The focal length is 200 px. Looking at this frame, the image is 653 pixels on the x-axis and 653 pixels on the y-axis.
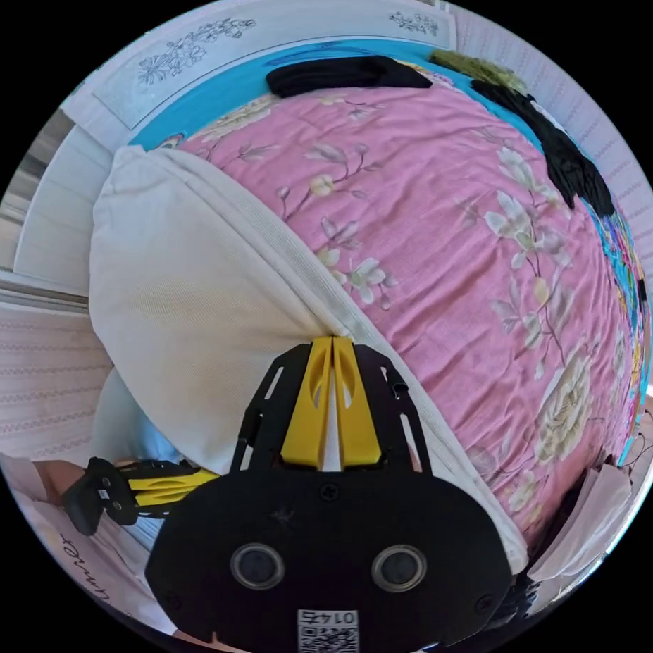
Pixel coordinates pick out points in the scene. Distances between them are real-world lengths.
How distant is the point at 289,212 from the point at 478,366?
0.743 feet

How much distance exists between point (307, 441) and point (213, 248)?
17.7cm

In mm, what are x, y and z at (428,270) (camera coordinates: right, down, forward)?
(89, -50, 155)

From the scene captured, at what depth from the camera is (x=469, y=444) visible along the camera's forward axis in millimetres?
138

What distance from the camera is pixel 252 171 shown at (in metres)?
0.18

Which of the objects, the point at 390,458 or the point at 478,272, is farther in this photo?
the point at 478,272

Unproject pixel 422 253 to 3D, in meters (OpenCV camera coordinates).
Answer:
(0.084, -0.066, 0.157)

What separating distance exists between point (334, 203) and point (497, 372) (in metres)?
0.23

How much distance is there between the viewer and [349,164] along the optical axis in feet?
0.56

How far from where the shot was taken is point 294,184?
0.564ft

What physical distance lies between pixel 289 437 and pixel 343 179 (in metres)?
0.22

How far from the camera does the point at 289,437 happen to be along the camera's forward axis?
6.3 cm

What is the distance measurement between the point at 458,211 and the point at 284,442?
238 mm

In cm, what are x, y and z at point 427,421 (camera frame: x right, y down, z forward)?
(8.6, 8.0, 14.3)

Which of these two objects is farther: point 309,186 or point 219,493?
point 309,186

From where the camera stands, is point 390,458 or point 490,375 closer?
point 390,458

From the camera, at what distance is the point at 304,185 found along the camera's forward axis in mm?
170

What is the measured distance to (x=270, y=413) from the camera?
0.233ft

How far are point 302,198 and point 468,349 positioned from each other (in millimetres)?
208

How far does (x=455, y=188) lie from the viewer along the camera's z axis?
158 millimetres

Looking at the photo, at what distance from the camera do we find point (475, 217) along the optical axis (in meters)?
0.15
